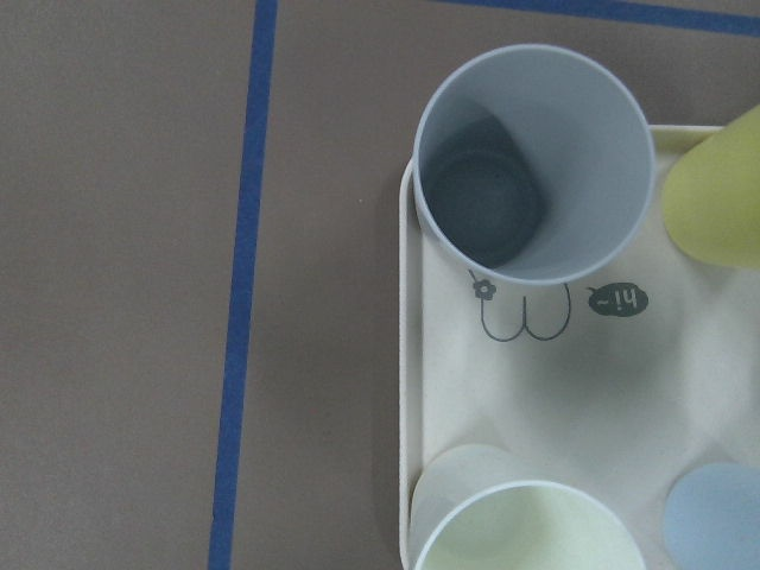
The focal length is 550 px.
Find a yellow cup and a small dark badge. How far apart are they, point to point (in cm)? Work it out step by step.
Yellow cup: at (710, 189), depth ≈ 21.4 cm
Small dark badge: at (619, 299), depth ≈ 25.8 cm
Gap in the image plane ≈ 4.7 cm
Depth gap = 25.8 - 21.4 = 4.4 cm
Straight-line distance = √(gap in the image plane² + depth gap²) = √(4.7² + 4.4²) = 6.4 cm
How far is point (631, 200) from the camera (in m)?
0.182
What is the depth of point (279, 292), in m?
0.251
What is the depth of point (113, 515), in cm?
24.6
